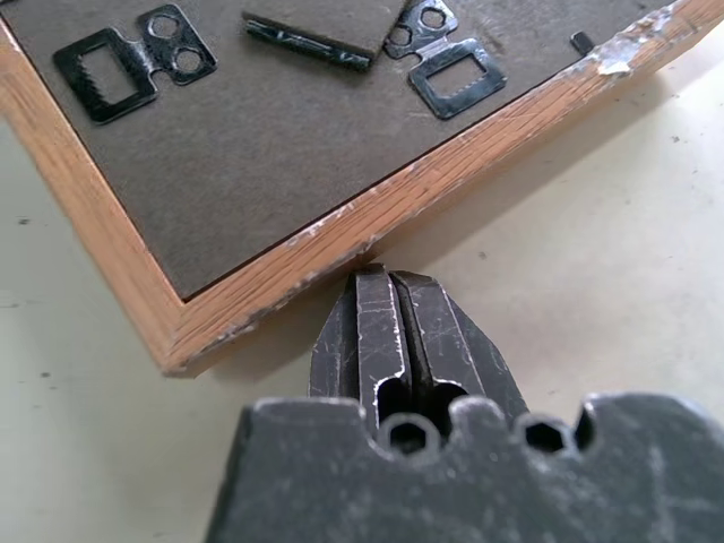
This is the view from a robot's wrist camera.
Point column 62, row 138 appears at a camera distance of 94 millimetres.
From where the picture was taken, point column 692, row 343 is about 114 millimetres away.
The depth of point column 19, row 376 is 107 millimetres.
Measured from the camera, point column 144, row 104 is 98 millimetres away.
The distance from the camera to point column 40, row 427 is 105 millimetres.
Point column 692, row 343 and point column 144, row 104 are 146 millimetres apart.
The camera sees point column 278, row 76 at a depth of 102 millimetres.
